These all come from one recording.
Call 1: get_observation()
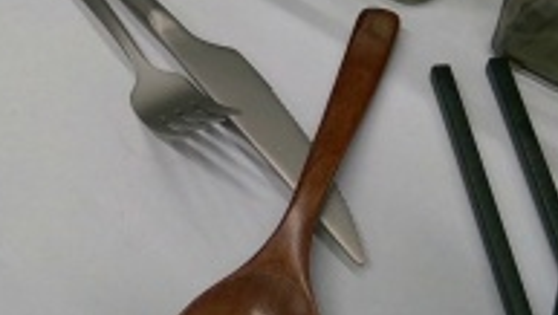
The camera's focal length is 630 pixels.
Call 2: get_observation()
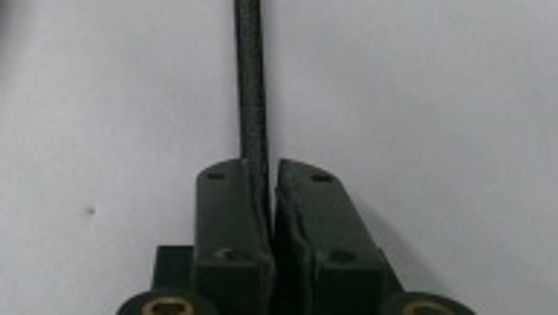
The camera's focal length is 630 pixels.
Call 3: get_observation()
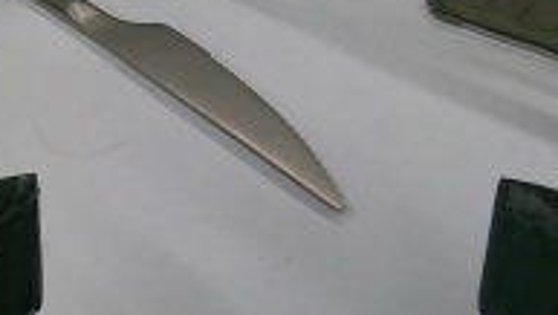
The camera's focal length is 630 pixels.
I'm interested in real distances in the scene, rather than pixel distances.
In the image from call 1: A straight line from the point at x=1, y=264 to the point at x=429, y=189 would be 130 mm long.
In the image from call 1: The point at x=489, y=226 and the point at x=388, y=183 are 31 mm apart.
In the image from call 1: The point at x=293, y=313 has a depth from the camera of 157 mm.
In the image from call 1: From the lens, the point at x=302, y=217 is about 177 mm away.
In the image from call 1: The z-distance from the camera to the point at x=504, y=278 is 172 mm.
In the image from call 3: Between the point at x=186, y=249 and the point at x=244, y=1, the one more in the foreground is the point at x=186, y=249.
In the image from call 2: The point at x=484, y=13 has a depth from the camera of 129 mm.
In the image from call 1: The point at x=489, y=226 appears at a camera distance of 182 mm.
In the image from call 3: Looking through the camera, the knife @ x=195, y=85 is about 193 mm away.
